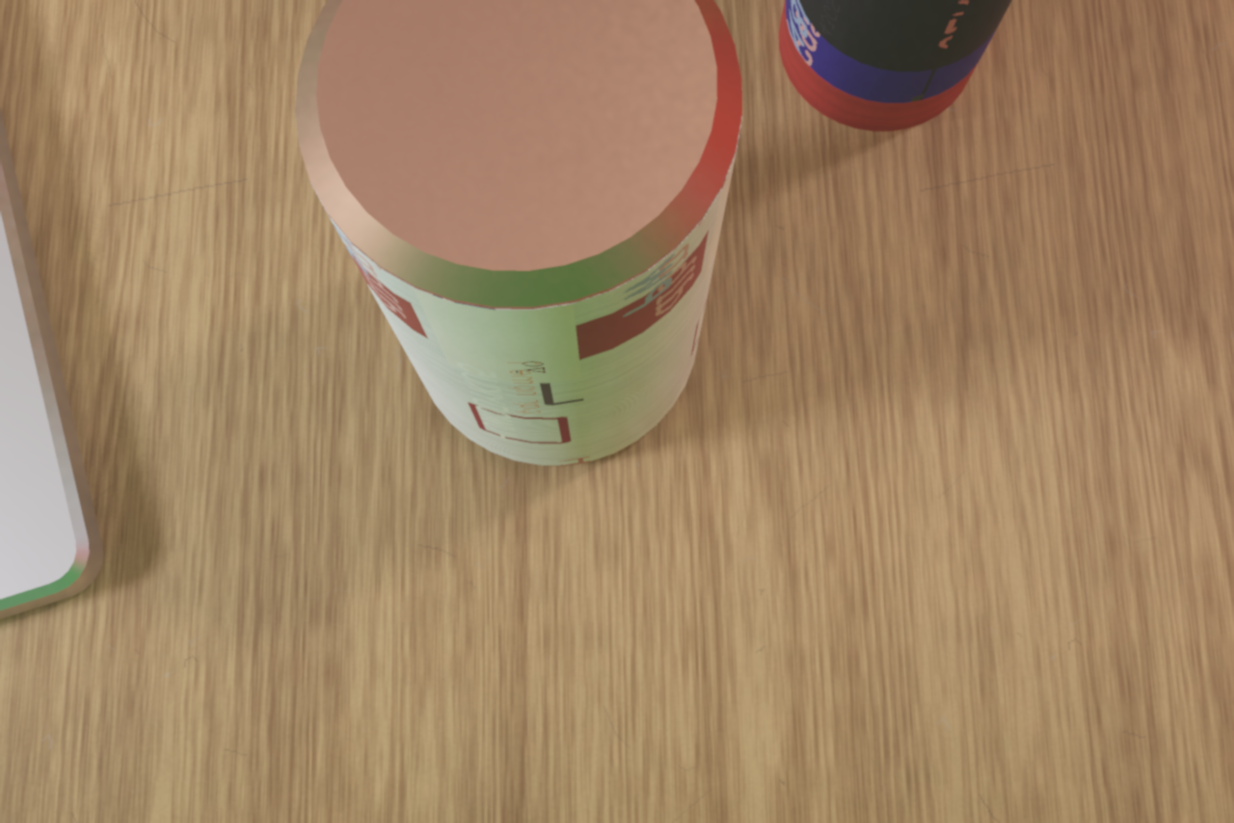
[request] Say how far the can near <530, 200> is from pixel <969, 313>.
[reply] about 156 millimeters
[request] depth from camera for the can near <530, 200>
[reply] about 185 millimeters
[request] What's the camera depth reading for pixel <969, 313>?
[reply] about 308 millimeters
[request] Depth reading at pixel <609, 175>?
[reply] about 185 millimeters
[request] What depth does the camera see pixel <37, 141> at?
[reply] about 319 millimeters
